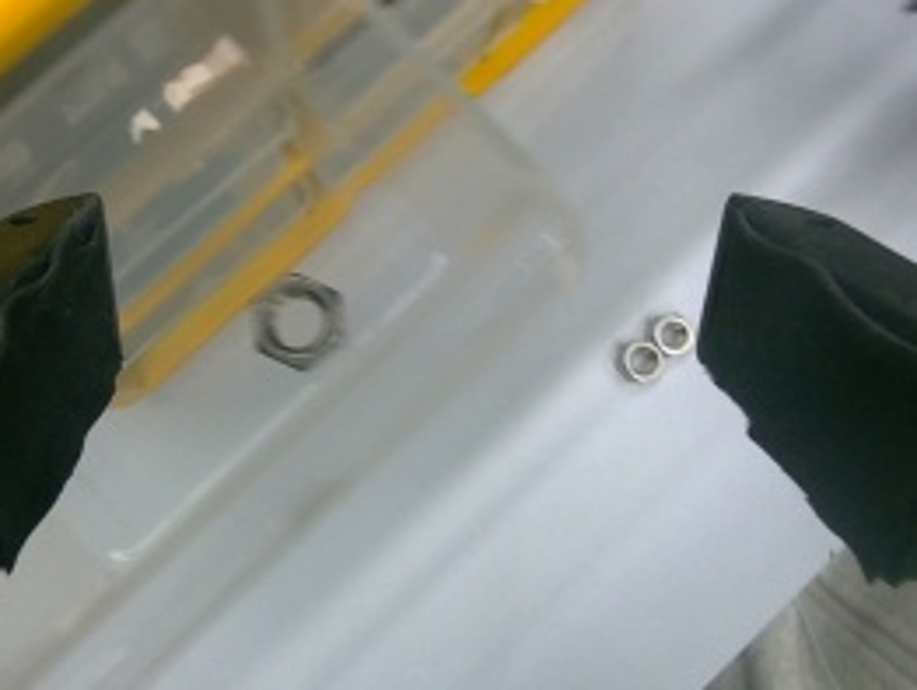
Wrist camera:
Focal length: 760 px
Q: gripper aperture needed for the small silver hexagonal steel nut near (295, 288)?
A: Around 5 centimeters across.
